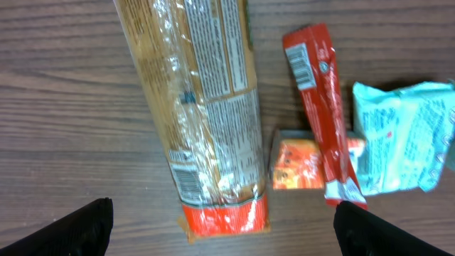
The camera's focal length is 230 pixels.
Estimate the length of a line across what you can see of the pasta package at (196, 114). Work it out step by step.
Real span ≈ 7.9 cm
Edge pixels: (153, 120), (258, 107)
Apparent span = √((258 - 153)² + (120 - 107)²) = 106 px
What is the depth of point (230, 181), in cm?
19.0
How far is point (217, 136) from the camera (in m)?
0.17
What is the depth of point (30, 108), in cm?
18.9
